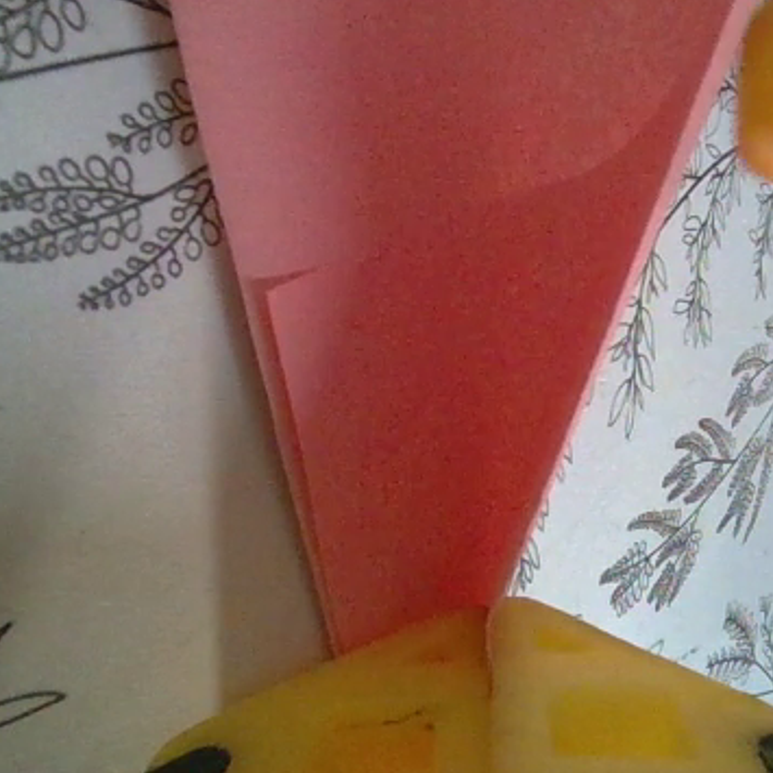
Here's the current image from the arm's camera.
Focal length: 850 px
<question>What's the vertical misalignment between the gripper heading and the pink paper located at (460, 27), seen in the wrist cam in centimetres?</question>
<answer>up 6.3</answer>
<question>How much does the wrist need to advance for the fingertips to be even with the pink paper located at (460, 27) in centimetres? Leave out the unit.</question>
<answer>1.2</answer>
<question>Where does the pink paper located at (460, 27) sit laterally compared with the fingertips in centimetres?</question>
<answer>left 0.3</answer>
